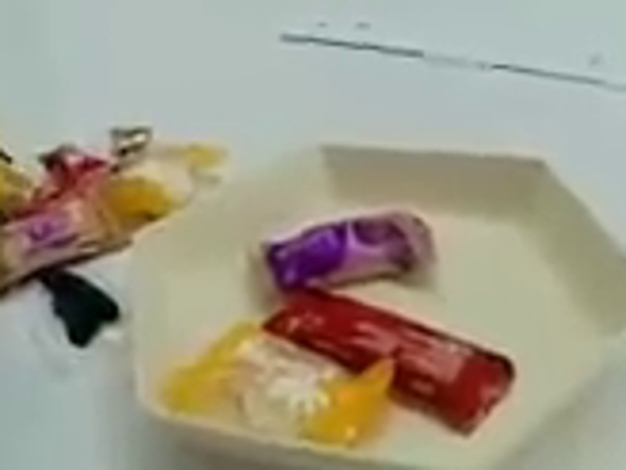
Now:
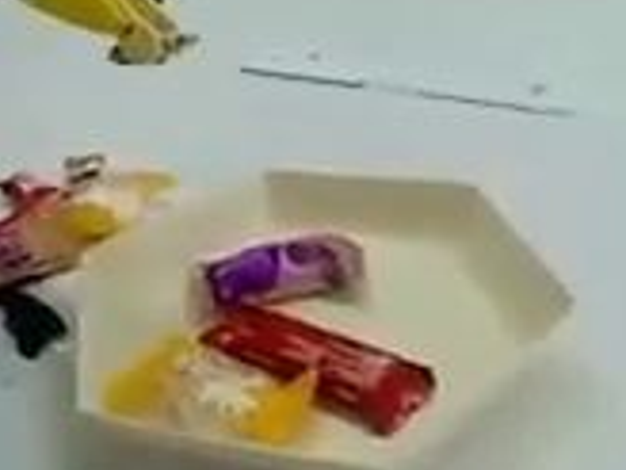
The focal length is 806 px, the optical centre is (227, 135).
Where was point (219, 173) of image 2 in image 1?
[272, 147]
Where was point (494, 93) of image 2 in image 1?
[550, 65]
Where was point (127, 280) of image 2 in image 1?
[185, 262]
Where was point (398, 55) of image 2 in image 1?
[450, 24]
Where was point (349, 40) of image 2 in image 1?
[397, 8]
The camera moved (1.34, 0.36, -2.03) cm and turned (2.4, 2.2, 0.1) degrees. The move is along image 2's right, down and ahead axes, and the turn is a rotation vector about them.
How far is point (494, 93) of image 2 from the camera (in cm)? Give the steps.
Match in image 1: (550, 65)
Lens distortion: too large to triangulate
Estimated depth ≈ 57.8 cm
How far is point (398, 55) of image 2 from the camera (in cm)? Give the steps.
Match in image 1: (450, 24)
Lens distortion: too large to triangulate
Estimated depth ≈ 68.2 cm
